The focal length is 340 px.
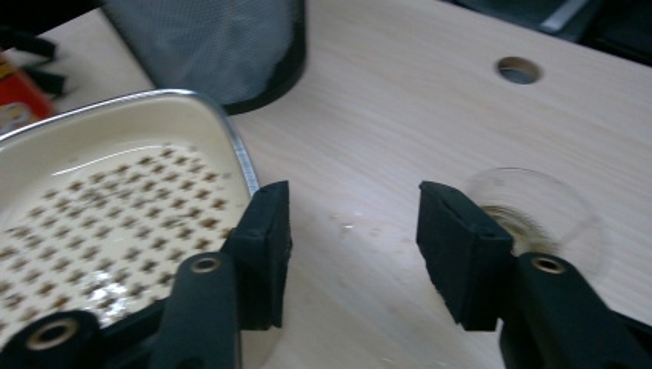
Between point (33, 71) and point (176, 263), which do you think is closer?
point (176, 263)

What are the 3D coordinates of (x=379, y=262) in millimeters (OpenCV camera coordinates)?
(41, 59, 255)

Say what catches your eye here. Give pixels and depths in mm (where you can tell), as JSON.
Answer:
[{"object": "worktop", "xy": [399, 116], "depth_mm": 340}, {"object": "perforated tray", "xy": [116, 208], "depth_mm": 171}, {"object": "clear cup", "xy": [537, 214]}]

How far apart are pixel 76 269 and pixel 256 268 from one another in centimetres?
13.1

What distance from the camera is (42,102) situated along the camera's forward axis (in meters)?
0.283

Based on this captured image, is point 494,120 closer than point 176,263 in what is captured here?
No

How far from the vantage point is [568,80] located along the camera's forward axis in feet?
1.171

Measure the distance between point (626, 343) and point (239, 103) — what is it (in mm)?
341

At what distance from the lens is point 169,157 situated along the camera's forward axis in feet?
0.612

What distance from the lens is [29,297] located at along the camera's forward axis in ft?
0.485

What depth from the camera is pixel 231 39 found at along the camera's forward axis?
29.7cm

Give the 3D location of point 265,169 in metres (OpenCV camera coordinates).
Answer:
(-0.056, -0.013, 0.310)

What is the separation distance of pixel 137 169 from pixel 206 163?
0.039 meters

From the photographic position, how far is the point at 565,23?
1.436 m

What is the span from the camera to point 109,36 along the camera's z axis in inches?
17.91

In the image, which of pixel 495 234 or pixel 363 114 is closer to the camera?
pixel 495 234

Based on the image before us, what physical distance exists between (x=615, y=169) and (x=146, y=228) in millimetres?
367

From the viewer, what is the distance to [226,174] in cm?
17.5
